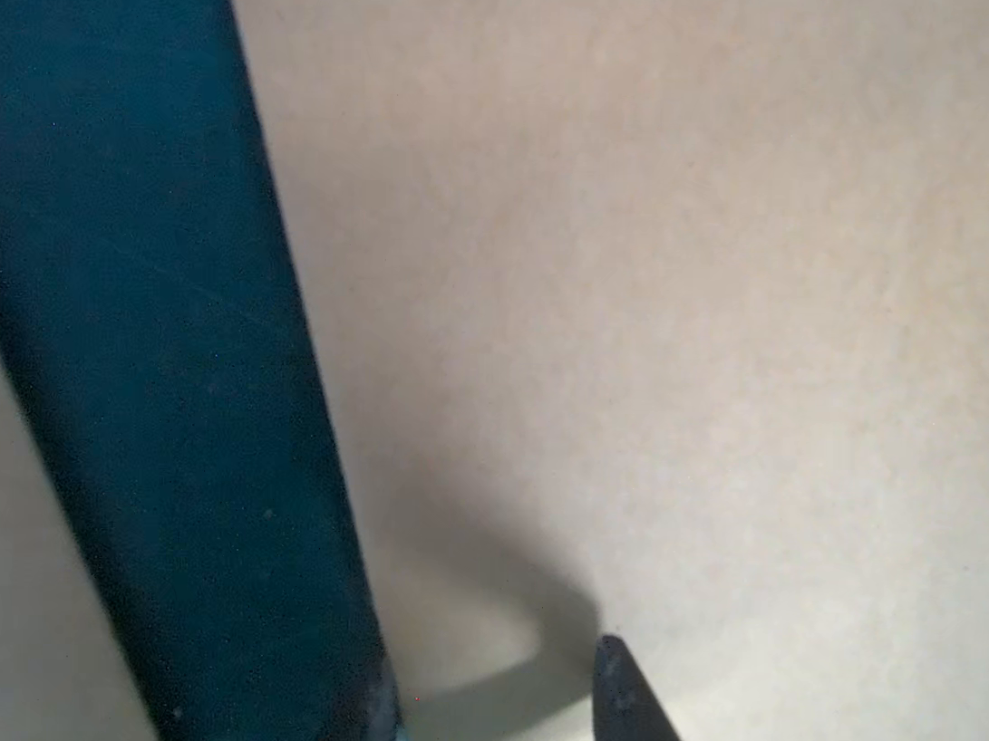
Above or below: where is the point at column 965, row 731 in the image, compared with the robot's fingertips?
In the image, the point at column 965, row 731 is below the robot's fingertips.

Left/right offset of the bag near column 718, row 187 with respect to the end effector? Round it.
About 0.03m right, I think.

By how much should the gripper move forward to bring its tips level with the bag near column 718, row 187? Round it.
0.03m ahead.

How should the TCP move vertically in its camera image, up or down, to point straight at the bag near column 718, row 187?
Shift up, then it points at the bag near column 718, row 187.

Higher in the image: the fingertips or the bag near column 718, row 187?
The bag near column 718, row 187 is higher in the image.

